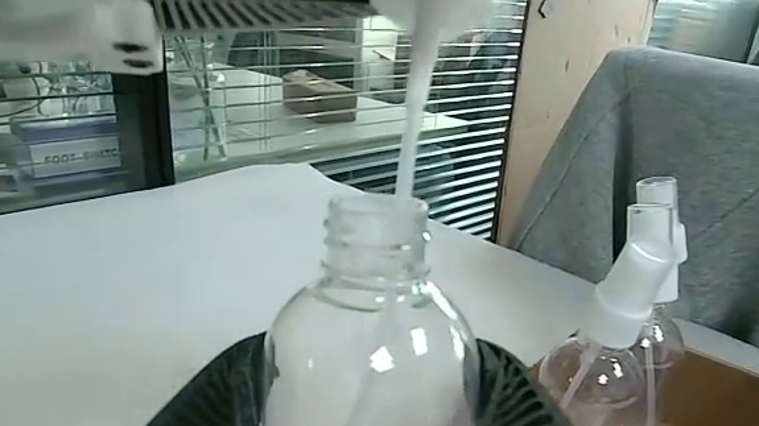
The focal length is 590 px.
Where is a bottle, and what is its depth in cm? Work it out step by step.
Location: (371, 352)
Edge pixels: (269, 386), (477, 386)
Size in the image = 477 - 269 = 208 px
Real size ~ 4.1 cm
Distance = focal length * real size / size in the image = 590 * 4.1 / 208 = 11.6 cm
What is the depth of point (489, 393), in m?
0.117
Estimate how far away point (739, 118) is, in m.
0.431
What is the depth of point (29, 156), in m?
0.682
